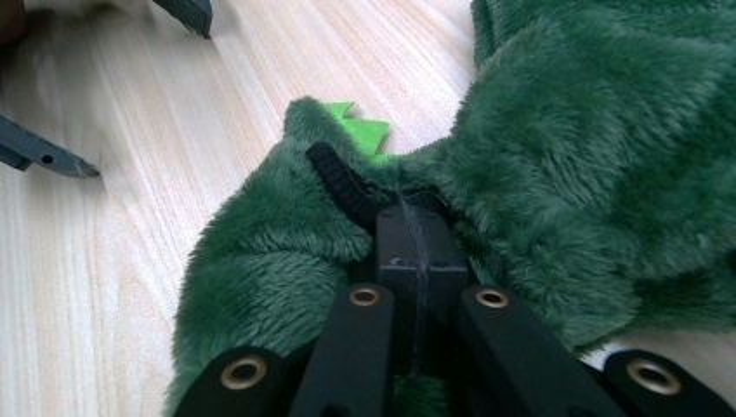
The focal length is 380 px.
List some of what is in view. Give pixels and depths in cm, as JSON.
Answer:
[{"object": "plush", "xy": [261, 252], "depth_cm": 8.8}]

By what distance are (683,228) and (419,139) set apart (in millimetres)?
85

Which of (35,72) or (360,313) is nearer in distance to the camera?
(360,313)

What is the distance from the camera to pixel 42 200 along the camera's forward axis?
0.525 feet

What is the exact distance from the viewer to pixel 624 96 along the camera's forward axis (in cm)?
7.5

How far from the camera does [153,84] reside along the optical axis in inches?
6.96

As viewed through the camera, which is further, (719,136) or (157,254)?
(157,254)

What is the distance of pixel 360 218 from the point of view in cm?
9.4

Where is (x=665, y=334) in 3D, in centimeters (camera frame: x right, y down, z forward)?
(6.6, 2.8, 8.3)

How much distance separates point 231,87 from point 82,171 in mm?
67

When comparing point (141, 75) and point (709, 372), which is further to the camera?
point (141, 75)

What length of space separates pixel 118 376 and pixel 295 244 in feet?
0.29

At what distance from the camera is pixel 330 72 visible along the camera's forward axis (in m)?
0.16

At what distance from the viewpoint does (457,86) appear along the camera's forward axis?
0.15m

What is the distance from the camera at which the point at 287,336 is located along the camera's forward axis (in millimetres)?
78

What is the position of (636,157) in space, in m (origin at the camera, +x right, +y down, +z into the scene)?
(0.053, -0.010, 0.073)

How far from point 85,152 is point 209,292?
128 millimetres

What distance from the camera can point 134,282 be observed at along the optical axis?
13.7 cm
